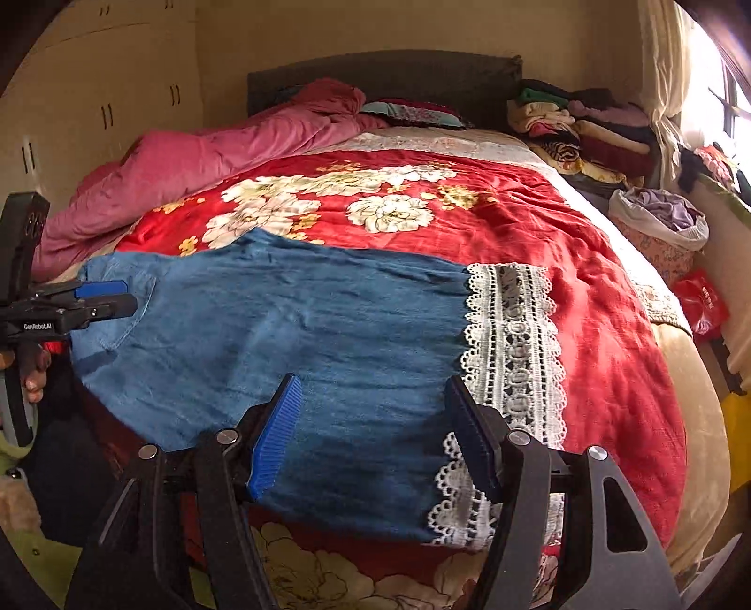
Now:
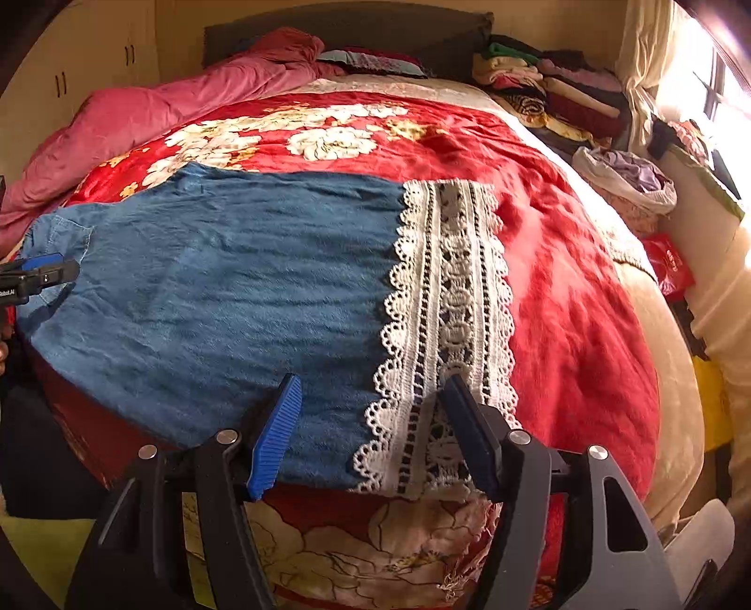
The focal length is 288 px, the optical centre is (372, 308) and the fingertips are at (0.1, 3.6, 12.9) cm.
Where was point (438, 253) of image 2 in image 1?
[502, 336]
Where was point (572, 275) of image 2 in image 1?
[615, 347]
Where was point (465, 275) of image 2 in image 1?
[526, 357]
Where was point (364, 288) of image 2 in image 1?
[437, 373]
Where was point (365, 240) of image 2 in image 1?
[438, 326]
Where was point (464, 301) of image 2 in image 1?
[525, 378]
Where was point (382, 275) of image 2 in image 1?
[453, 360]
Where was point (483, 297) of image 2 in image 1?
[540, 375]
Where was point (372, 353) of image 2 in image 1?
[444, 426]
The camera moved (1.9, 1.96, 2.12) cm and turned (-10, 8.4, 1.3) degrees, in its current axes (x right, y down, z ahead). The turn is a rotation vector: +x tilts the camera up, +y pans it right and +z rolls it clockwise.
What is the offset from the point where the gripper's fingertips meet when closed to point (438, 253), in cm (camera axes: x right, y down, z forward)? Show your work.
Same point in image 1: (502, 336)
Lens distortion: too large to triangulate
Estimated depth: about 15.6 cm
Right of the camera: about 3.7 cm
Down from the camera: about -3.1 cm
From the fingertips = (right, down, depth) - fingertips = (3.7, -3.1, 15.6) - (0.1, 3.6, 12.9) = (3.6, -6.7, 2.7) cm
If I closed now, would that point be between the fingertips? no
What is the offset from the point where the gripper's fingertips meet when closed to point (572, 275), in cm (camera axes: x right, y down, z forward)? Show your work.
Same point in image 1: (615, 347)
Lens distortion: too large to triangulate
Estimated depth: about 17.7 cm
Right of the camera: about 14.9 cm
Down from the camera: about -2.5 cm
From the fingertips = (right, down, depth) - fingertips = (14.9, -2.5, 17.7) - (0.1, 3.6, 12.9) = (14.8, -6.1, 4.8) cm
If I closed now, would that point be between the fingertips? no
